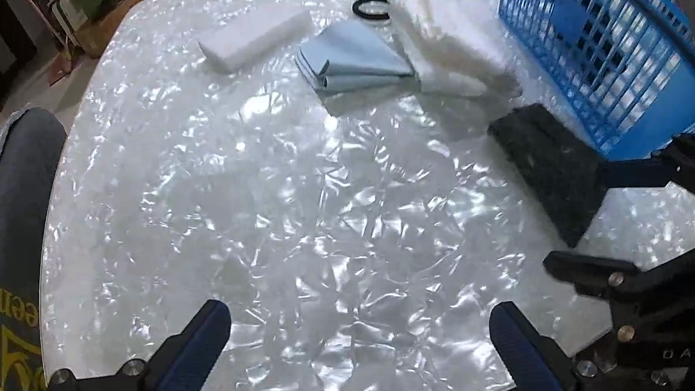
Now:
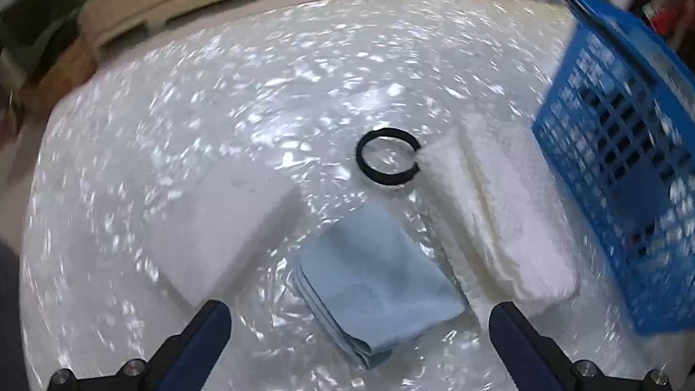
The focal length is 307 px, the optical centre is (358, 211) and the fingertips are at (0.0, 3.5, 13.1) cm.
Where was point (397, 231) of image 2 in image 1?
[369, 33]
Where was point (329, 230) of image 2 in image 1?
[323, 32]
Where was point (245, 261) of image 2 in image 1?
[263, 48]
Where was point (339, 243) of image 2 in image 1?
[327, 35]
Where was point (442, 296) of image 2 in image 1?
[393, 62]
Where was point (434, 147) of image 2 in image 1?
out of view
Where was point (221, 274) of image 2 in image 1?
[245, 45]
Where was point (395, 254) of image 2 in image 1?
[364, 41]
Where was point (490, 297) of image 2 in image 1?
[429, 60]
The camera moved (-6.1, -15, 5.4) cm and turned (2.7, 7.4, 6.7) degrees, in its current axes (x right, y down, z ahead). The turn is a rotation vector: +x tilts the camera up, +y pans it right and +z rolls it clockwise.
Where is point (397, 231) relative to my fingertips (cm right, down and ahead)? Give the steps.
Same point in image 1: (369, 33)
Lens distortion: too large to triangulate
Depth by eye ≈ 18.4 cm
Right of the camera = (x - centre x) × depth / focal length = (397 - 358) × 18.4 / 307 = 2.3 cm
Down from the camera = (y - centre y) × depth / focal length = (231 - 211) × 18.4 / 307 = 1.2 cm
Offset = (right, down, depth) - fingertips = (2.3, 1.2, 18.4) - (0.0, 3.5, 13.1) = (2.3, -2.3, 5.3) cm
Between the fingers? no
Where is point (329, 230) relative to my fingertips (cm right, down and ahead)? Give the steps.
Same point in image 1: (323, 32)
Lens distortion: too large to triangulate
Depth by eye ≈ 18.1 cm
Right of the camera = (x - centre x) × depth / focal length = (329 - 358) × 18.1 / 307 = -1.7 cm
Down from the camera = (y - centre y) × depth / focal length = (230 - 211) × 18.1 / 307 = 1.1 cm
Offset = (right, down, depth) - fingertips = (-1.7, 1.1, 18.1) - (0.0, 3.5, 13.1) = (-1.7, -2.4, 5.0) cm
Between the fingers? no
